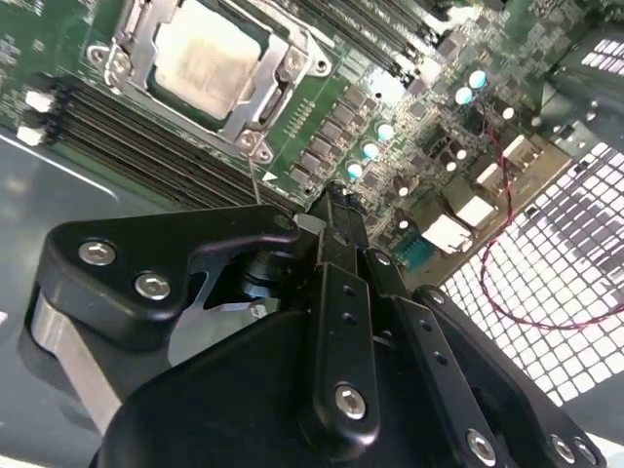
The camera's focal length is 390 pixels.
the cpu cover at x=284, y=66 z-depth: 18 cm
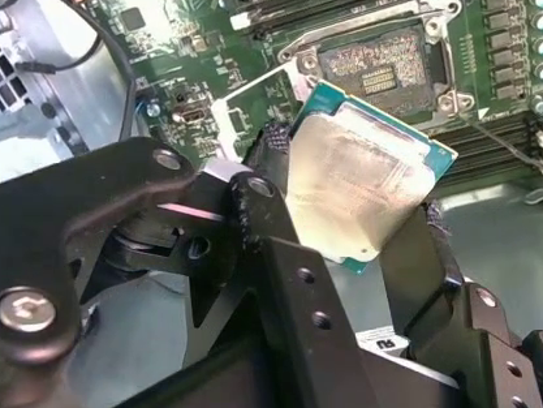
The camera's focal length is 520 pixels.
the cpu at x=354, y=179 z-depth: 14 cm
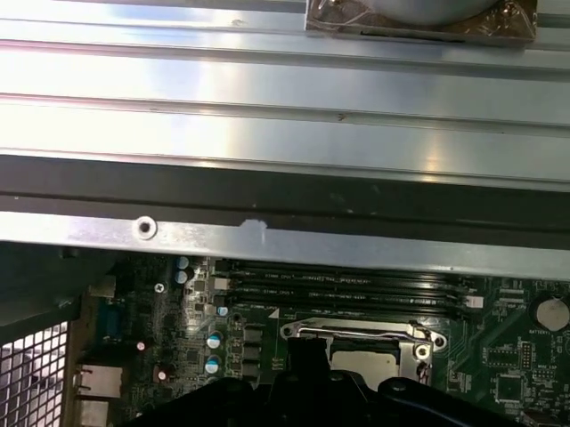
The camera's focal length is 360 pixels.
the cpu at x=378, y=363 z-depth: 21 cm
